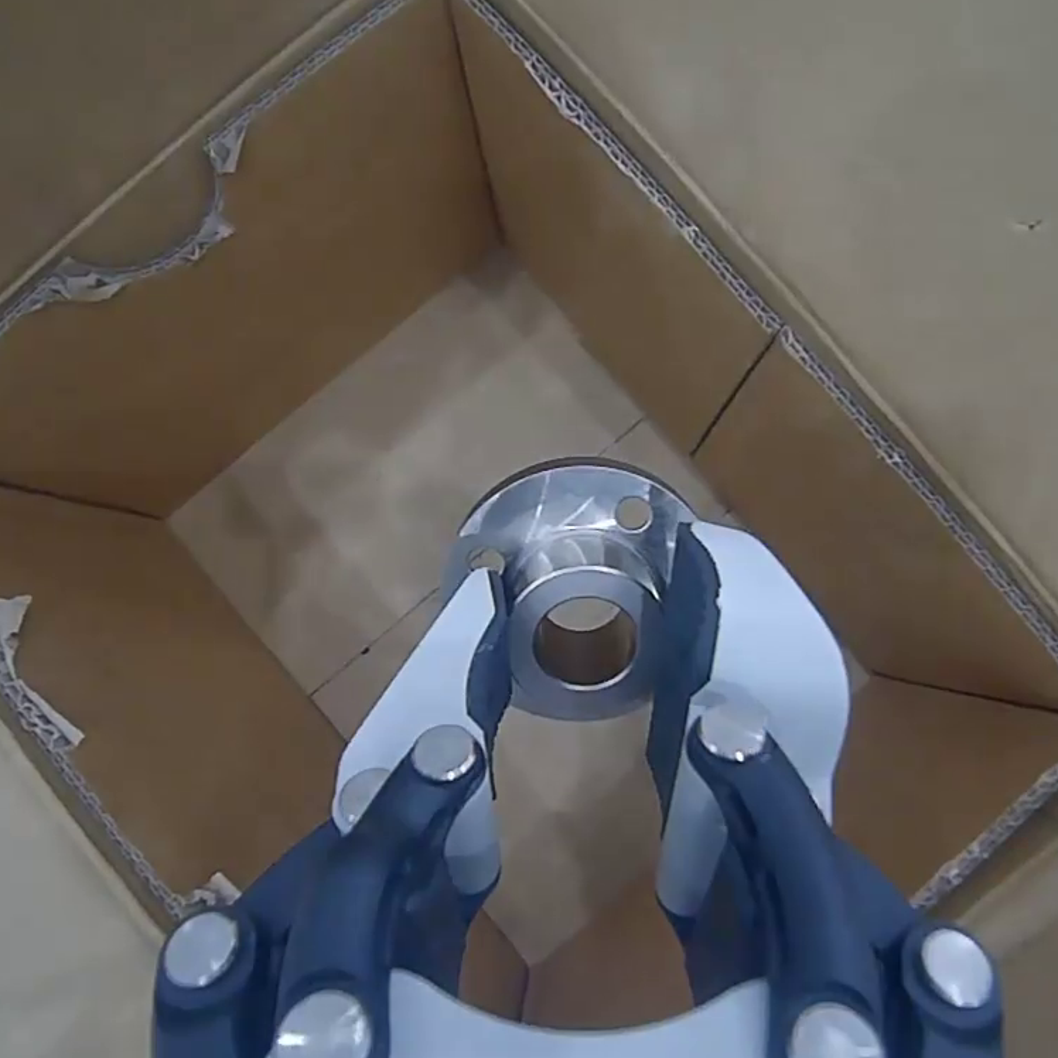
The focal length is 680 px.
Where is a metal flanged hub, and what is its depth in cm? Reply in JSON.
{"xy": [580, 541], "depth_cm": 13.2}
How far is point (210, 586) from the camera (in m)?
0.33
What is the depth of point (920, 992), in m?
0.06
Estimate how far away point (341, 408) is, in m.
0.34
